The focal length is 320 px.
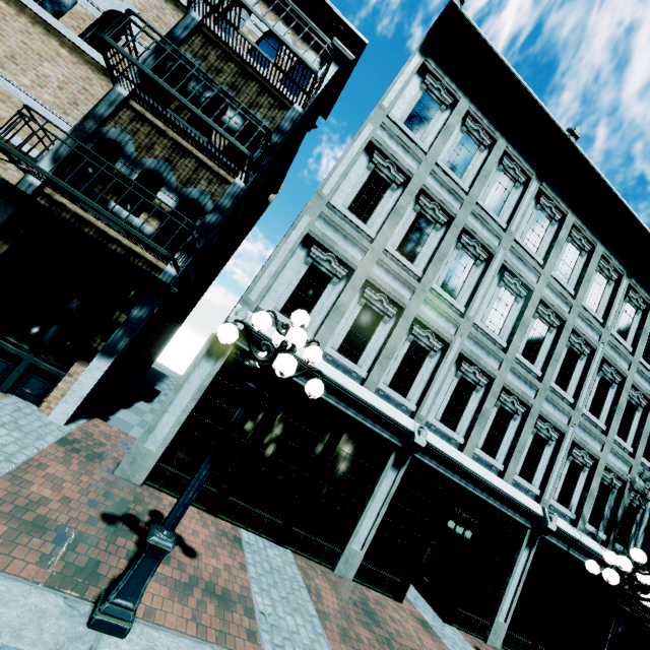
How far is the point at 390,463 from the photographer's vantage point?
7746mm

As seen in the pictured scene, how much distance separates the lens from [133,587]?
320 cm

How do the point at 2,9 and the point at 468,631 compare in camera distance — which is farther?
the point at 468,631

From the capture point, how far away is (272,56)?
8.57m

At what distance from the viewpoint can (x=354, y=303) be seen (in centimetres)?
781

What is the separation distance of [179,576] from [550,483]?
1003 centimetres

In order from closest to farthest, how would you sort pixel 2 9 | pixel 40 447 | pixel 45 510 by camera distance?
pixel 45 510 → pixel 40 447 → pixel 2 9

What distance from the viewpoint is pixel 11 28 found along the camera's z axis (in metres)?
6.52

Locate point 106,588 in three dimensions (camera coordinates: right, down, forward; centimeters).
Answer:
(-227, 273, 337)

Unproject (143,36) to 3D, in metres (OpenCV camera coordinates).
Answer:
(-4.10, -6.54, 7.36)

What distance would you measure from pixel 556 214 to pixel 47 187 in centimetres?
1346

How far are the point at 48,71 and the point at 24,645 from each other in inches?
370

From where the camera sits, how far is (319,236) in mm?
7379

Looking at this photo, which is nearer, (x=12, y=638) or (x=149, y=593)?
(x=12, y=638)

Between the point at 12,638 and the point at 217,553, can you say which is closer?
the point at 12,638

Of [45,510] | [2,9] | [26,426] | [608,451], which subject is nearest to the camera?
[45,510]

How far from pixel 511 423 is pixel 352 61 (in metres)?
11.0

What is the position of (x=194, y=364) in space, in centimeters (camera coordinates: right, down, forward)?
(-254, 76, 633)

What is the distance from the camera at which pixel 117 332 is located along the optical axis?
6727mm

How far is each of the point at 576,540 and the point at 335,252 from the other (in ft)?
35.2

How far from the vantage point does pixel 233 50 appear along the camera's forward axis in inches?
314

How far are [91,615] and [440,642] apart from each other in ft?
24.1

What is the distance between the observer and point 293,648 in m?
4.26
